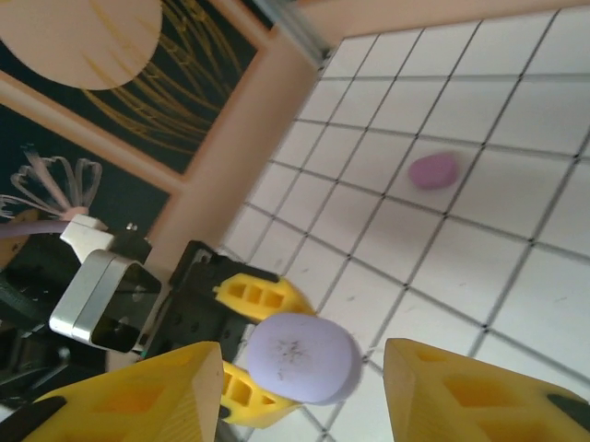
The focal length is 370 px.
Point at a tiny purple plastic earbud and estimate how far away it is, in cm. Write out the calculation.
Position in the image: (432, 169)
Edges: (432, 154), (436, 190)
Size in pixels = sqrt((436 - 432)^2 + (190 - 154)^2) = 36 px
True size ≈ 4.6 cm
Distance = focal length * true size / size in pixels = 370 * 4.6 / 36 = 47.3 cm
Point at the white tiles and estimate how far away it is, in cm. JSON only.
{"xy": [516, 119], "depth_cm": 43.4}
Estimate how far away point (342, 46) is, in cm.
74.8
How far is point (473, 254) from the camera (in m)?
0.403
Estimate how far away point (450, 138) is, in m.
0.485
